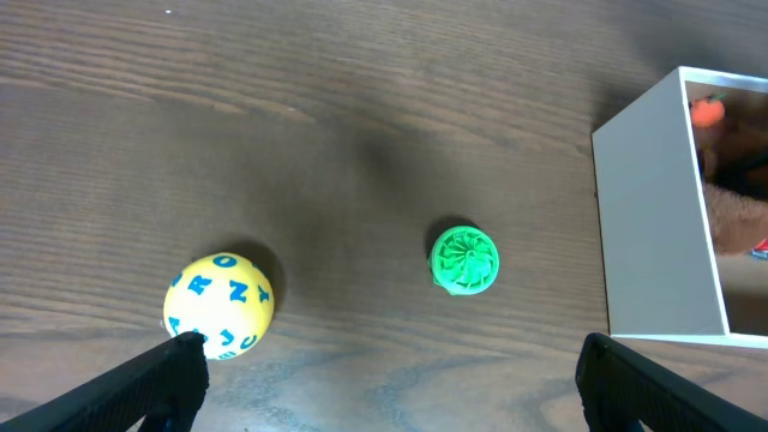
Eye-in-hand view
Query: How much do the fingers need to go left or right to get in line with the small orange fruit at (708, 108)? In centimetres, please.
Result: right: 24.9 centimetres
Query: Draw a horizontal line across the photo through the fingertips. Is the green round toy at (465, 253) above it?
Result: yes
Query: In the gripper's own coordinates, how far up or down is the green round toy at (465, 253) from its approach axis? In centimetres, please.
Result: down: 8.1 centimetres
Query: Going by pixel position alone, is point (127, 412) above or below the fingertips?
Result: below
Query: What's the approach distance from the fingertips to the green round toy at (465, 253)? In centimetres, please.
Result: 18.0 centimetres
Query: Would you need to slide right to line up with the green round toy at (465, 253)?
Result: yes
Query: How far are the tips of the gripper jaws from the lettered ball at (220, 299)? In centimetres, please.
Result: 16.5 centimetres
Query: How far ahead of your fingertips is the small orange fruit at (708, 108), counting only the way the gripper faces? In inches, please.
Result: 9.2 inches
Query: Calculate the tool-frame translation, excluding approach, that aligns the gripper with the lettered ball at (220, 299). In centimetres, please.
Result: left: 9.7 centimetres; down: 7.2 centimetres
